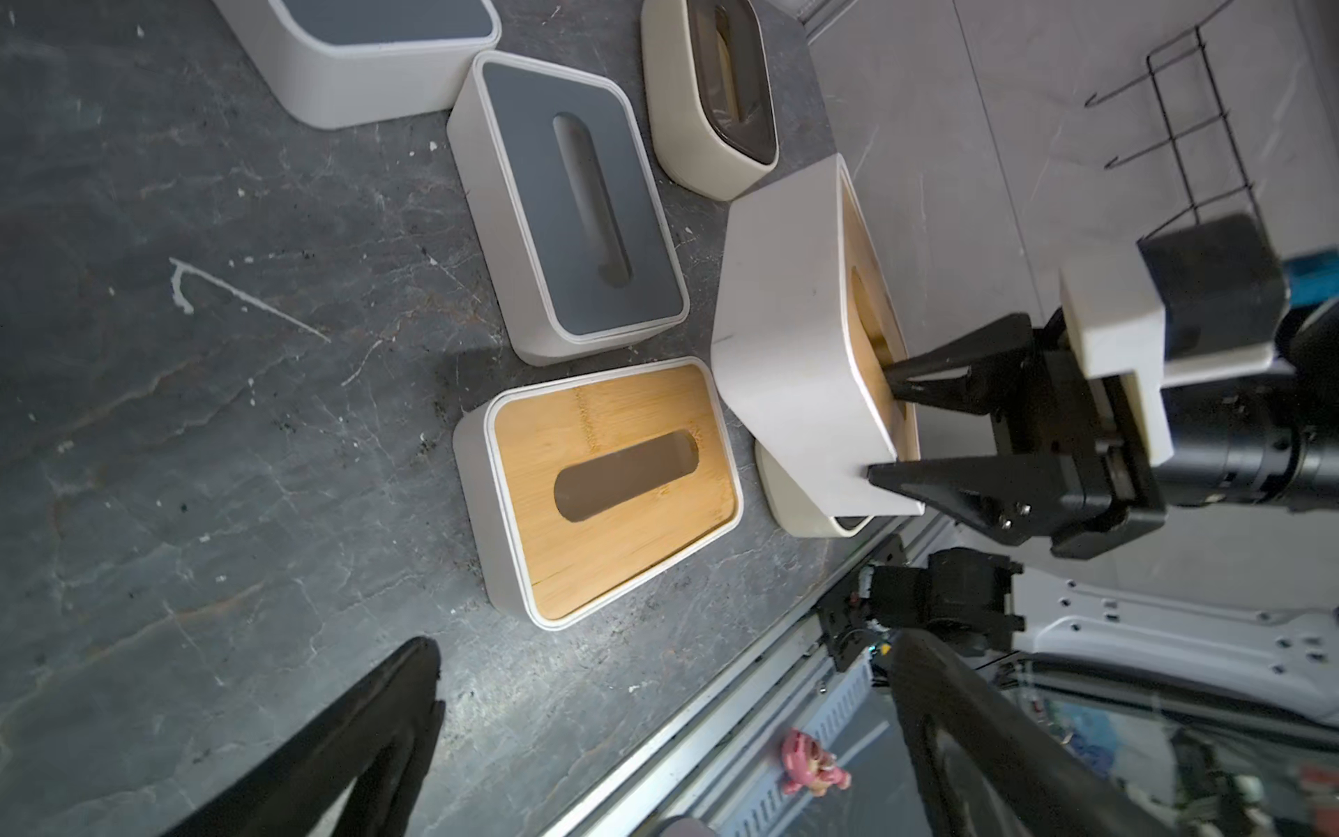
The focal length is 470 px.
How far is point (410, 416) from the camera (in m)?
0.273
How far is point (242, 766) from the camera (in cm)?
20.5
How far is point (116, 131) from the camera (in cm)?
21.7
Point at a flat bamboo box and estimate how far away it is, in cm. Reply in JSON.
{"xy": [609, 492], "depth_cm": 28.2}
